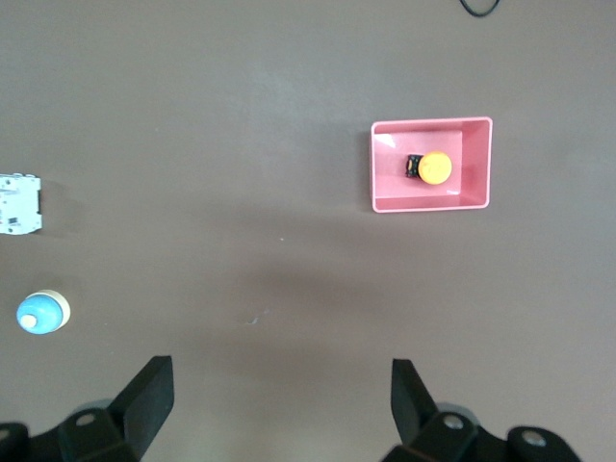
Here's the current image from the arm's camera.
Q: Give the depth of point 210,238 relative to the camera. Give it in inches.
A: ~21.4 inches.
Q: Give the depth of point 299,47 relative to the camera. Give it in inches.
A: ~19.3 inches.
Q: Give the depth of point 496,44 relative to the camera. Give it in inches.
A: ~19.2 inches.
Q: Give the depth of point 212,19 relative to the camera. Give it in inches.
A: ~19.0 inches.
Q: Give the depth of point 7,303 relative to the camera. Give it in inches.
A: ~22.2 inches.
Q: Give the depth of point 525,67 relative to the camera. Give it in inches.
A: ~19.4 inches.
